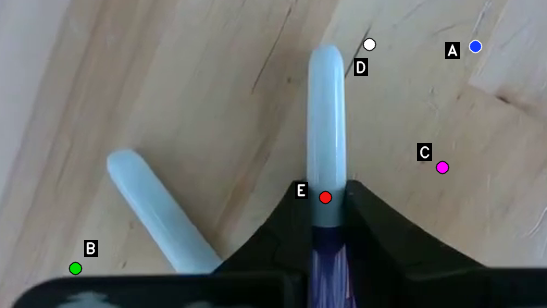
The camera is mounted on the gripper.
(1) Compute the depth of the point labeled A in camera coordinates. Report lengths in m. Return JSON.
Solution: {"value_m": 0.094}
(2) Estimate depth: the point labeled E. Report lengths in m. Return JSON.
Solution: {"value_m": 0.094}
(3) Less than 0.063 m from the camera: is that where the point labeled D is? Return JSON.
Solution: {"value": false}
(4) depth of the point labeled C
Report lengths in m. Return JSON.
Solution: {"value_m": 0.099}
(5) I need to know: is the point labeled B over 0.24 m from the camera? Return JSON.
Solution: {"value": false}
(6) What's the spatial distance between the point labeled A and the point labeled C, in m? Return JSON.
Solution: {"value_m": 0.035}
